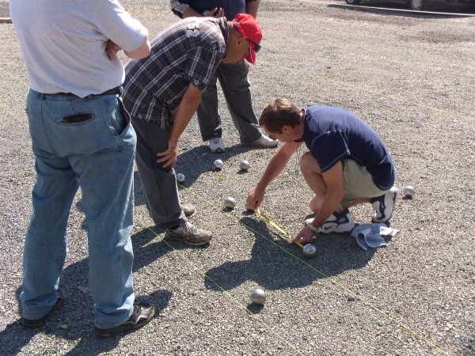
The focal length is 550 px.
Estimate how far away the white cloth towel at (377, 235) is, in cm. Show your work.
Endpoints: (354, 238), (398, 230)
True size ≈ 32.9 cm
Size in the image = √((398 − 354)² + (238 − 230)²) = 45 px
Depth = focal length × true size / size in the image = 550 × 32.9 / 45 = 402.1 cm
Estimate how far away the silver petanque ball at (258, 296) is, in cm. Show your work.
Endpoints: (258, 288), (258, 305)
True size ≈ 10.2 cm
Size in the image = 305 − 288 = 17 px
Depth = focal length × true size / size in the image = 550 × 10.2 / 17 = 330.0 cm
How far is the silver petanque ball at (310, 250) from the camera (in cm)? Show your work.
Endpoints: (302, 250), (317, 250)
True size ≈ 10.1 cm
Size in the image = 317 − 302 = 15 px
Depth = focal length × true size / size in the image = 550 × 10.1 / 15 = 370.3 cm
